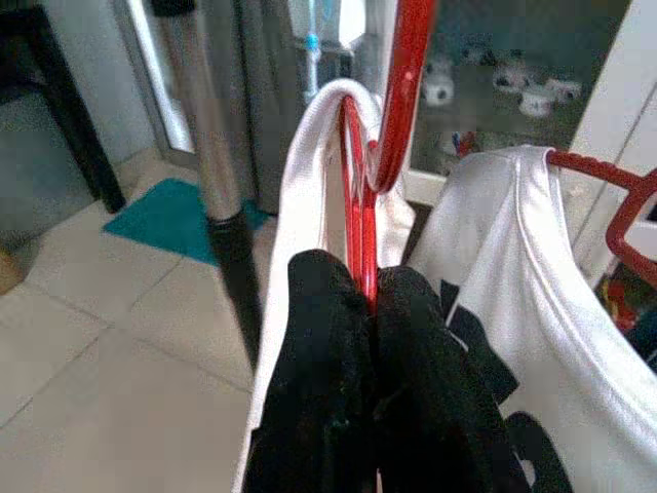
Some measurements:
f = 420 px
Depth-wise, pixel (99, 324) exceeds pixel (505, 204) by 0.814 m.
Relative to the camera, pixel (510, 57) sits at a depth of 0.593 m.
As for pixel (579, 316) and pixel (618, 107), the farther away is pixel (618, 107).
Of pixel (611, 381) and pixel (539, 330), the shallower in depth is pixel (611, 381).
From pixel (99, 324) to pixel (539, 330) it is 1.111 m.
